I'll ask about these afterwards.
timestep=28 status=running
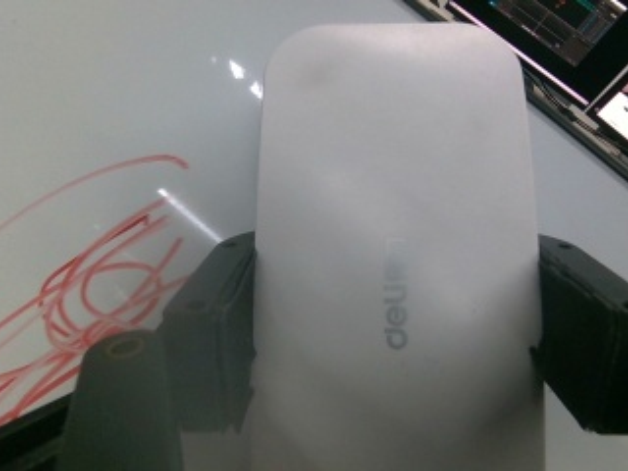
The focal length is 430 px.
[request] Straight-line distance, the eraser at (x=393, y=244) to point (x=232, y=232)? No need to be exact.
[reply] 6 cm
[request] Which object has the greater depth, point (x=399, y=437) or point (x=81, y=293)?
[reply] point (x=81, y=293)
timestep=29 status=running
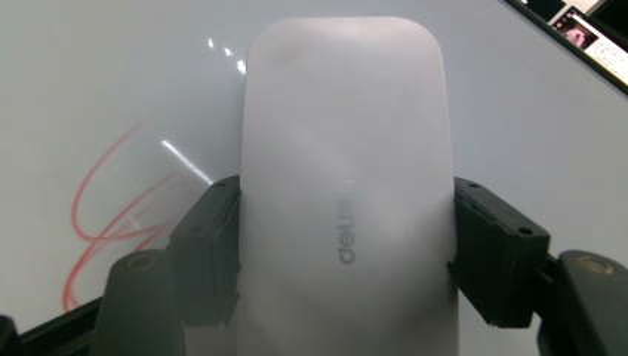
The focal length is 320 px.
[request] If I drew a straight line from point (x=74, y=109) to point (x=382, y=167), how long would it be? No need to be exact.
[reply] 12 cm
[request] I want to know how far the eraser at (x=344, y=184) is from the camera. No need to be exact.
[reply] 9 cm
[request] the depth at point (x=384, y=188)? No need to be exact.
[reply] 9 cm
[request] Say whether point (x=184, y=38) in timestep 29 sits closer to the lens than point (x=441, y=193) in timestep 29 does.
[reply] no
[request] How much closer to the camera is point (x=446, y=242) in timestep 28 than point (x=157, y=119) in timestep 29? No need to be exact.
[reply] 4 cm
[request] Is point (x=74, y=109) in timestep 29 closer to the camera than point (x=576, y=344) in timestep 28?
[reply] no
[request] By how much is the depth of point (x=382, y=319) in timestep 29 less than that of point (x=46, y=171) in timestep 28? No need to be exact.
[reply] 5 cm
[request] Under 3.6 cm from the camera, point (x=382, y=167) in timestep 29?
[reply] no
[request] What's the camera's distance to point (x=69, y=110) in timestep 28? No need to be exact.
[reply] 14 cm
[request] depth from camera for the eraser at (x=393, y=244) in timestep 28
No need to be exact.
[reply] 9 cm
